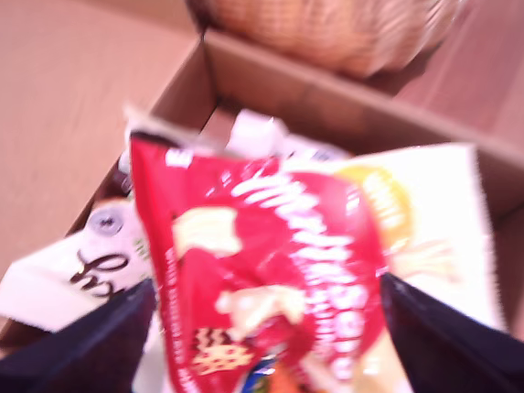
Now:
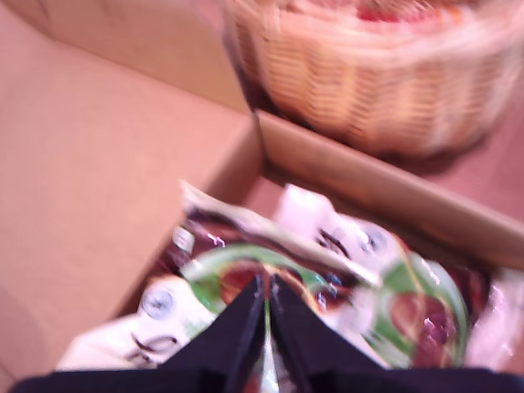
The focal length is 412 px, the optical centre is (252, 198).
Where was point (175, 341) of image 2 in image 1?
[123, 257]
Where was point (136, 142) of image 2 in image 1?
[74, 67]
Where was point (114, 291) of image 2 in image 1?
[60, 216]
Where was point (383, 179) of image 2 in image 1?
[331, 92]
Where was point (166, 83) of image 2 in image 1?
[103, 5]
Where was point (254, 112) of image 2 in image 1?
[202, 33]
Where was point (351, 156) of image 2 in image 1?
[299, 70]
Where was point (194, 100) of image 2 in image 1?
[134, 20]
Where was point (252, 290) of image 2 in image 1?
on the gripper
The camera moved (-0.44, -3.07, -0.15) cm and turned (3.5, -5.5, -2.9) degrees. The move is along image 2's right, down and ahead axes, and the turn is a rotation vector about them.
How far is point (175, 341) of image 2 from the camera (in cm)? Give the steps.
Same point in image 1: (123, 257)
Lens distortion: small
With the camera's turn undone = (123, 257) rotated by (-3.5, 5.5, 2.9) degrees = (161, 276)
Parallax in y = 276 - 341 = -65 px
Pixels from centre = 276 - 198 = 78 px
Depth = (focal length * move down - pixels from centre * move ahead) / parallax = (412 * (-3.07) - 78 * (-0.15)) / (-65) = (-1264.84 - (-11.7)) / (-65) = -1253.14 / (-65) = 19.3 cm
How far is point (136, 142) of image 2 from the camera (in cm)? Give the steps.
Same point in image 1: (74, 67)
Lens distortion: small
With the camera's turn undone = (74, 67) rotated by (-3.5, 5.5, 2.9) degrees = (128, 91)
Parallax in y = 91 - 142 = -51 px
Pixels from centre = 91 - 198 = -107 px
Depth = (focal length * move down - pixels from centre * move ahead) / parallax = (412 * (-3.07) - (-107) * (-0.15)) / (-51) = (-1264.84 - 16.05) / (-51) = -1280.89 / (-51) = 25.1 cm
